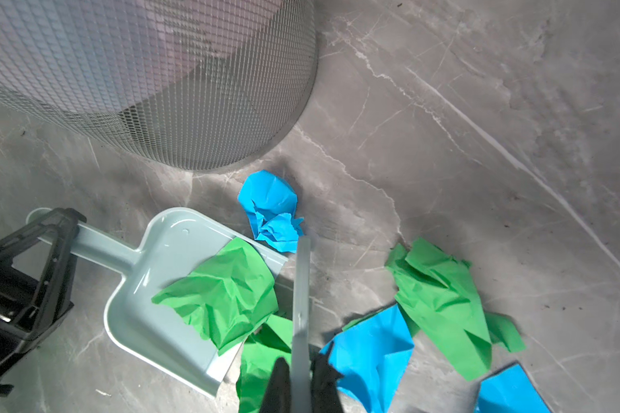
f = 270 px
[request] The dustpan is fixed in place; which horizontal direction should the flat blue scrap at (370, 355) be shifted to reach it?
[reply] left
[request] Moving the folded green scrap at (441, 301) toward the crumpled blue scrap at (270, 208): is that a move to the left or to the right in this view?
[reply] left
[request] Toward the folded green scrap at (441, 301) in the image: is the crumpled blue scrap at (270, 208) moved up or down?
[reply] down
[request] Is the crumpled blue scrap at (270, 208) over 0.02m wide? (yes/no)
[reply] yes
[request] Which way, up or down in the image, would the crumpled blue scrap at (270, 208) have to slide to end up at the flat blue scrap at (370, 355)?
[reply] down
